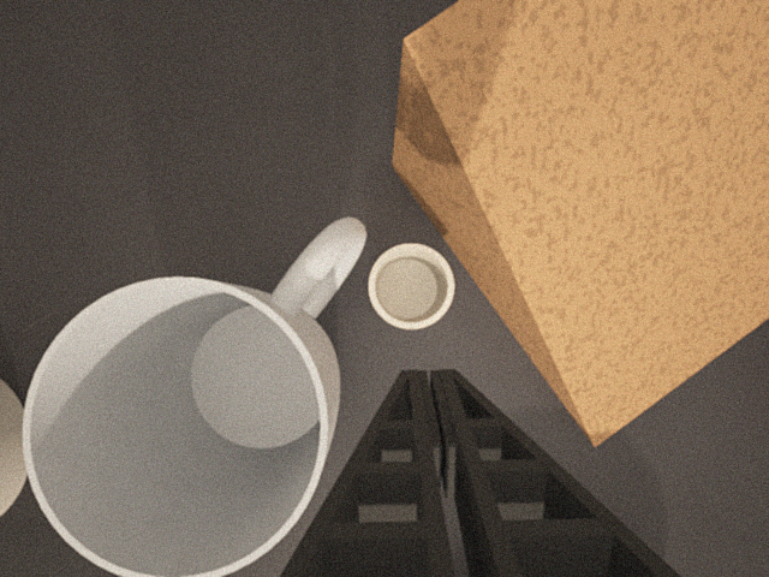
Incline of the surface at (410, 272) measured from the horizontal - 0°
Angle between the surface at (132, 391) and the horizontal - 87°
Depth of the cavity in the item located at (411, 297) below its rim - 2.4 centimeters
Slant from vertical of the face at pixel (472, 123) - 60°
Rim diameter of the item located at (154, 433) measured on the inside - 7.6 centimeters
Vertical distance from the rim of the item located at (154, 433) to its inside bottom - 8.2 centimeters
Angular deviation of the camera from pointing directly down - 2°
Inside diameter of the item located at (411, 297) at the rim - 3.1 centimeters
